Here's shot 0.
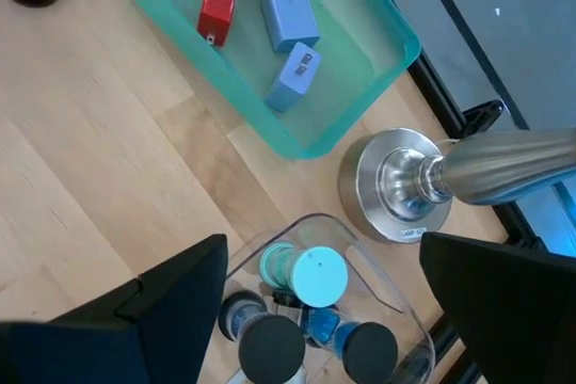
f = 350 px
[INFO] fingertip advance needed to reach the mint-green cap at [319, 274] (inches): 4.7
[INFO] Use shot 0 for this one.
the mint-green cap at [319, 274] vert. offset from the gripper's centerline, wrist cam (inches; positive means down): 3.6
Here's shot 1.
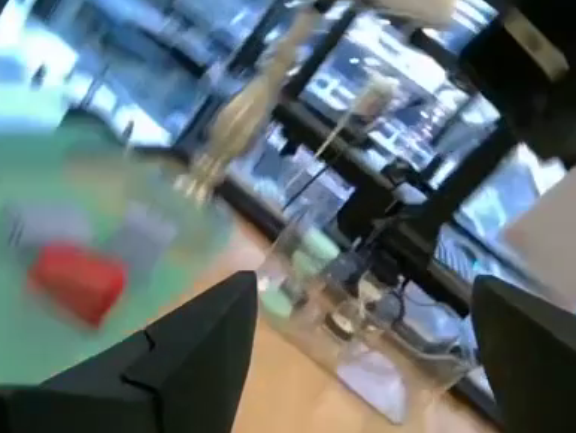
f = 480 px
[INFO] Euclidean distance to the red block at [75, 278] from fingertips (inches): 10.7
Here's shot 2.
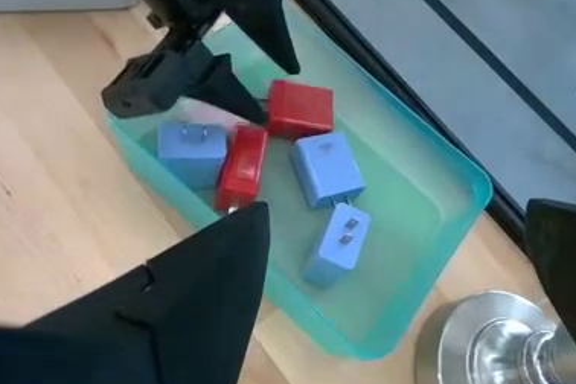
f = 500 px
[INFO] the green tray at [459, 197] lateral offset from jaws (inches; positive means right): 3.1
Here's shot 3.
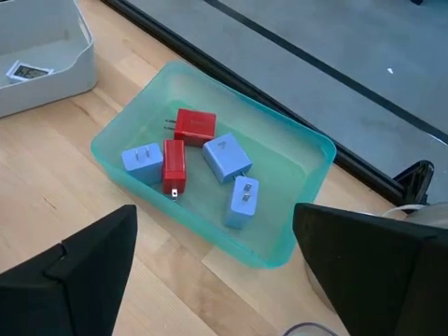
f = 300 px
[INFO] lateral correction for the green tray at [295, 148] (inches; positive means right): 5.3
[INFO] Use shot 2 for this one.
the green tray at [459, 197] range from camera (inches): 17.4
